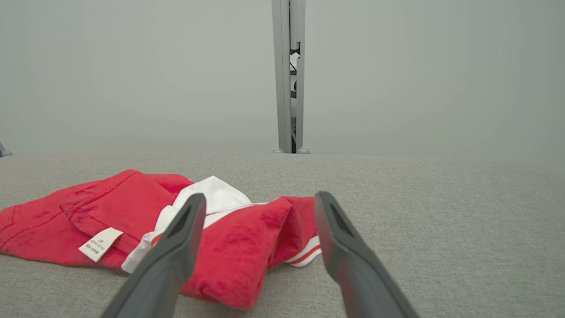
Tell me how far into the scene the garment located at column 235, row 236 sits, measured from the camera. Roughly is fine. around 18cm
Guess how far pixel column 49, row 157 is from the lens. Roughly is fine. around 46cm
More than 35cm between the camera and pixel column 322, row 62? yes
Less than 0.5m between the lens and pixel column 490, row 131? no
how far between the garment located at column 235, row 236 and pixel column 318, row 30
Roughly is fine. around 51cm
